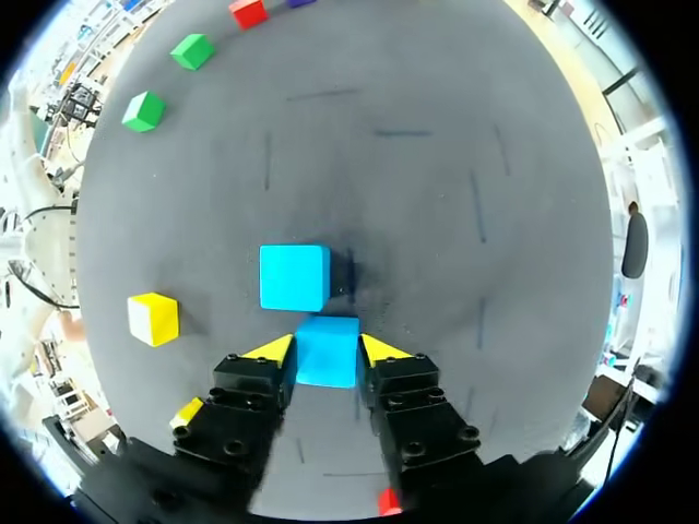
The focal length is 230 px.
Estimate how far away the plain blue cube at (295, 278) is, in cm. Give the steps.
True span ≈ 2.9 cm
Edges: (295, 246), (295, 310)
Apparent span = 310 - 246 = 64 px
Distance from the camera = focal length · true span / apparent span = 230 · 2.9 / 64 = 10.4 cm
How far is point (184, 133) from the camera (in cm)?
14.2
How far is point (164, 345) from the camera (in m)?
0.14
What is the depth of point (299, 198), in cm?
13.1
